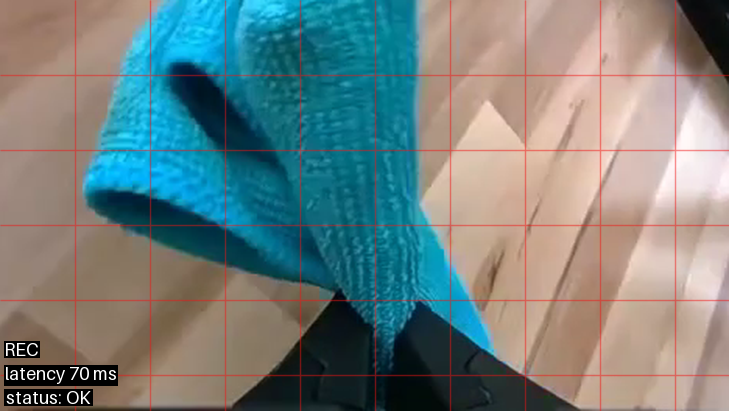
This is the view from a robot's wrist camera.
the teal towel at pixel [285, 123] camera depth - 8cm
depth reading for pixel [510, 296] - 24cm
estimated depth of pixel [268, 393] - 6cm
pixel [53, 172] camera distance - 14cm
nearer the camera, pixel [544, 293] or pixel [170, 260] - pixel [170, 260]
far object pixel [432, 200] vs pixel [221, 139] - pixel [432, 200]
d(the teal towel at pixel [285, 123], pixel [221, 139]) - 2cm
